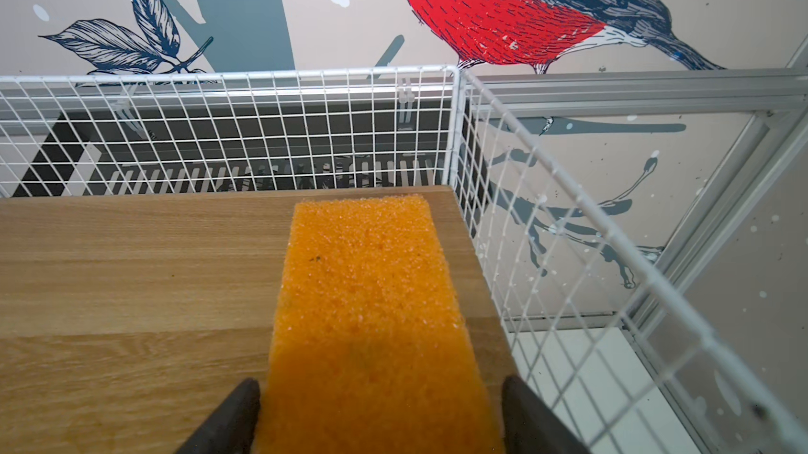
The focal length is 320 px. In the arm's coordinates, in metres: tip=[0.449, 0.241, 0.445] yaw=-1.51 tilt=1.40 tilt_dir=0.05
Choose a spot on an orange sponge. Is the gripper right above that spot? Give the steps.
Orange sponge: pixel (397, 372)
Spot straight below the gripper: (378, 391)
Offset right in the image ≈ 0.006 m
Offset up in the image ≈ 0.006 m
Image right, in the arm's axes = (cos(yaw), sin(yaw)) = (cos(-1.51), sin(-1.51)) = (0.061, -0.998)
Image up, in the arm's axes = (-sin(yaw), cos(yaw)) = (0.998, 0.061)
Move = offset right × image right + offset up × image up = 0.006 × (0.061, -0.998) + 0.006 × (0.998, 0.061) = (0.006, -0.006) m
Target = tip + move = (0.449, 0.241) + (0.006, -0.006) = (0.455, 0.235) m
Distance to move = √(0.006² + (-0.006)²) = 0.008 m
Lined up (within 0.02 m)? 0.008 < 0.02, so yes
